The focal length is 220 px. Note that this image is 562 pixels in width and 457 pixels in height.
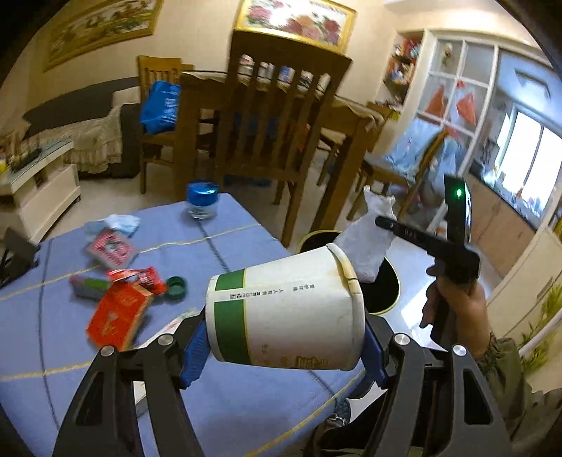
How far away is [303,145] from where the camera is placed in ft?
2.561

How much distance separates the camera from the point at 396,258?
1.260 metres

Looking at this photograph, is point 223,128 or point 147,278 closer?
point 147,278

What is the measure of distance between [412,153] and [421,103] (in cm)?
72.3

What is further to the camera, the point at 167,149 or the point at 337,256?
the point at 167,149

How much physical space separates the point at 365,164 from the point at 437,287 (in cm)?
128.4

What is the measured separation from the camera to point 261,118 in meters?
0.661

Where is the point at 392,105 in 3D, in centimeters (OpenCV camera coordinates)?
(116.6, -145.7, 173.2)

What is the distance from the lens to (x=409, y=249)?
1388 mm

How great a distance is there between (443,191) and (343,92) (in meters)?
1.445

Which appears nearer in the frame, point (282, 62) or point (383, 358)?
point (383, 358)

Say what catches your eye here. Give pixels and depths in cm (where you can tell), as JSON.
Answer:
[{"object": "tissue", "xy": [365, 242]}, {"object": "bin", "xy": [386, 285], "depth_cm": 44.6}, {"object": "green bottle cap", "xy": [175, 287], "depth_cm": 25.2}, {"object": "blue-lidded jar", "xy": [203, 202], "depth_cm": 36.9}, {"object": "patterned packet", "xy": [110, 248], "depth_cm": 24.9}, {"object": "light blue wad", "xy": [117, 223], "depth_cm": 27.4}]

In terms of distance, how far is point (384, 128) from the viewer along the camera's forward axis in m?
1.825

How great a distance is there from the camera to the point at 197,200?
363 mm

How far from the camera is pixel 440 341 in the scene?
0.192 m

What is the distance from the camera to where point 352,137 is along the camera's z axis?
79.4 cm

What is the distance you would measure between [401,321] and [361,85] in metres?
2.362

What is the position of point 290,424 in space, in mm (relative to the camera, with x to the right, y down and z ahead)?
(8, 182, 160)
